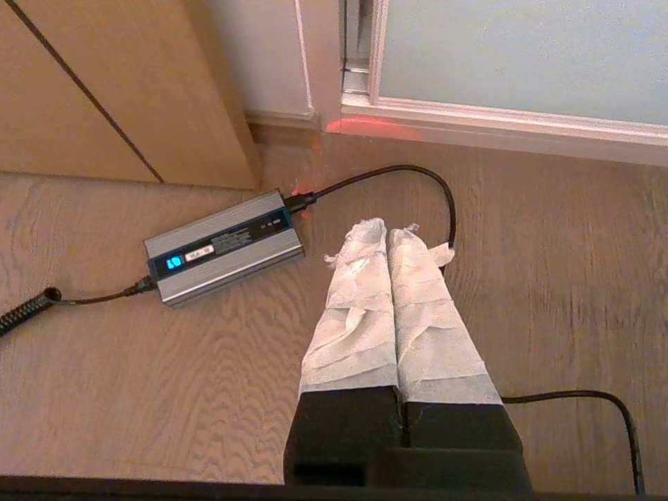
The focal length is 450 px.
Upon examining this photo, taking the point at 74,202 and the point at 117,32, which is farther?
the point at 74,202

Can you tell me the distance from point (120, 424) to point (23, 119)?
44.5 cm

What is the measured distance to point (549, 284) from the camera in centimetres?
69.3

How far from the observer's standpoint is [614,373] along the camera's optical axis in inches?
25.59

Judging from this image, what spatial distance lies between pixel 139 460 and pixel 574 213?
767mm

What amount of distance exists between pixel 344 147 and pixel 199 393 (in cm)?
45.7

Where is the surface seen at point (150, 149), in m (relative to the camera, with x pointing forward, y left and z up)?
(0.647, 0.262, 0.144)

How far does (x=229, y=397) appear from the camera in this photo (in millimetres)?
661

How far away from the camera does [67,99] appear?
55.1 cm

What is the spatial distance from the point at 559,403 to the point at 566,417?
0.84 inches

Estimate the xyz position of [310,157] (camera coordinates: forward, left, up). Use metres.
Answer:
(0.772, 0.040, 0.158)

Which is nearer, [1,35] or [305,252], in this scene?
[1,35]

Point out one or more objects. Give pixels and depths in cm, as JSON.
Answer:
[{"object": "charger", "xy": [223, 246], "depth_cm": 67.5}]

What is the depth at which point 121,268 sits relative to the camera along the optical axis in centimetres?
72.9

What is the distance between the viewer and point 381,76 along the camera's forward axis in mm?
680

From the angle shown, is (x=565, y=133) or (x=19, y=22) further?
(x=565, y=133)

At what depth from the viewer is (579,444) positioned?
0.623 metres

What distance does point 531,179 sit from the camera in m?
0.747
